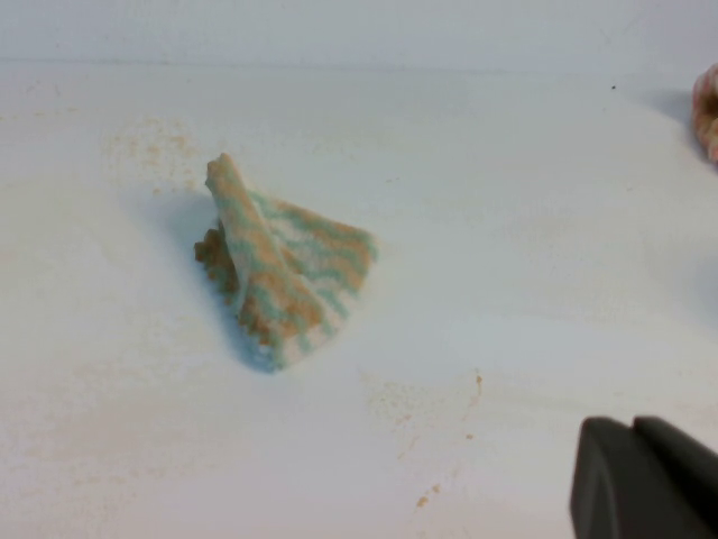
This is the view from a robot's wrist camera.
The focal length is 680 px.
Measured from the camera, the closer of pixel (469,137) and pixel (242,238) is pixel (242,238).
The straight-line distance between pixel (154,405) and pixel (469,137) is 26.1 cm.
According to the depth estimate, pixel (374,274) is 33.7 cm from the camera.
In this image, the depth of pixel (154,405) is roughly 27.6 cm.
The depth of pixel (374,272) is 33.8 cm.
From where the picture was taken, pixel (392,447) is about 26.6 cm away.
